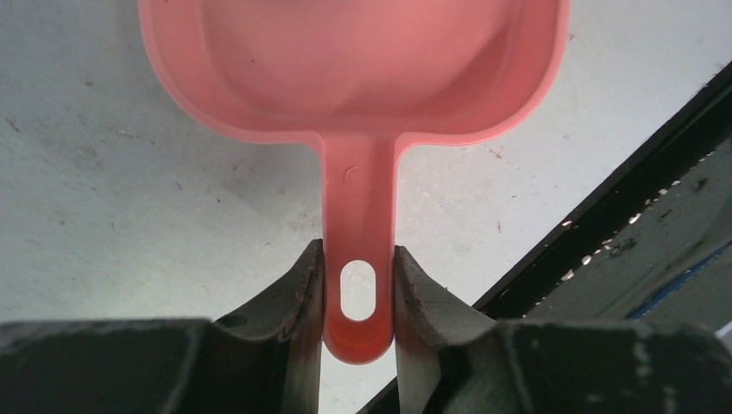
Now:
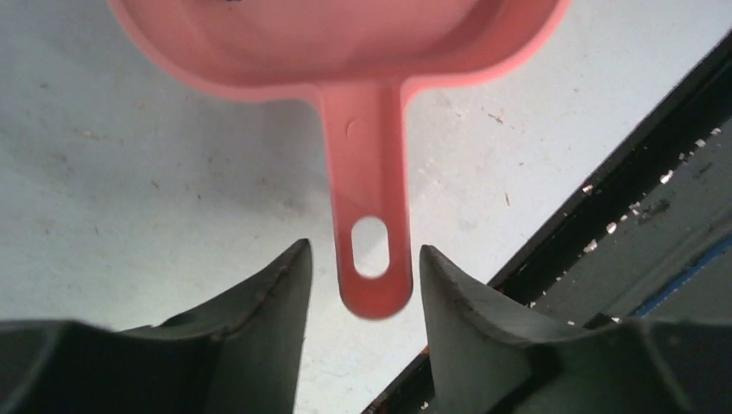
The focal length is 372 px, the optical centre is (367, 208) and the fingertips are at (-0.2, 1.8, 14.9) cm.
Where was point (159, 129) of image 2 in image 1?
[192, 134]
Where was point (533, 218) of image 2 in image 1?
[520, 246]
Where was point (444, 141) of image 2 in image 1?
[449, 170]
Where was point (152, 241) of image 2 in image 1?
[165, 240]
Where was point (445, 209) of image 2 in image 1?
[444, 231]
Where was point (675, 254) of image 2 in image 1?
[638, 287]
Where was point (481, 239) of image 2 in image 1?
[473, 262]
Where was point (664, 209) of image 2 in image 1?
[631, 246]
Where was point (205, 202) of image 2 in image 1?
[224, 206]
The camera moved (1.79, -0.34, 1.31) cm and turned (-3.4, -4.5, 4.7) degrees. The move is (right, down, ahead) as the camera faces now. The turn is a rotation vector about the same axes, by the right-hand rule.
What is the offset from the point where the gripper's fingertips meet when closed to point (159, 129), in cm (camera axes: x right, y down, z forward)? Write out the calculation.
Match in image 1: (192, 134)
Lens distortion: small
With the camera's turn undone = (192, 134) rotated by (3.4, 4.5, -4.7) degrees = (218, 127)
Parallax in x = 218 - 159 = 59 px
Pixels from centre = 218 - 367 = -149 px
Depth = (focal length × move right - pixels from centre × move ahead) / parallax = (372 × 1.79 - (-149) × 1.31) / 59 = (665.88 - (-195.19)) / 59 = 861.07 / 59 = 14.6 cm
Right of the camera = (x - centre x) × depth / focal length = (159 - 367) × 14.6 / 372 = -8.2 cm
Down from the camera = (y - centre y) × depth / focal length = (129 - 208) × 14.6 / 372 = -3.1 cm
From the fingertips = (right, down, depth) - fingertips = (-8.2, -3.1, 14.6) - (-0.2, 1.8, 14.9) = (-8.0, -4.9, -0.3) cm
Would closing now pinch that exact spot? no
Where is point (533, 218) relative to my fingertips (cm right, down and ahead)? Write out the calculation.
Match in image 1: (520, 246)
Lens distortion: small
With the camera's turn undone = (520, 246) rotated by (3.4, 4.5, -4.7) degrees = (557, 211)
Parallax in x = 557 - 533 = 24 px
Pixels from centre = 557 - 367 = 190 px
Depth = (focal length × move right - pixels from centre × move ahead) / parallax = (372 × 1.79 - 190 × 1.31) / 24 = (665.88 - 248.9) / 24 = 416.98 / 24 = 17.4 cm
Right of the camera = (x - centre x) × depth / focal length = (533 - 367) × 17.4 / 372 = 7.8 cm
Down from the camera = (y - centre y) × depth / focal length = (218 - 208) × 17.4 / 372 = 0.5 cm
From the fingertips = (right, down, depth) - fingertips = (7.8, 0.5, 17.4) - (-0.2, 1.8, 14.9) = (8.0, -1.3, 2.5) cm
Would closing now pinch that exact spot? no
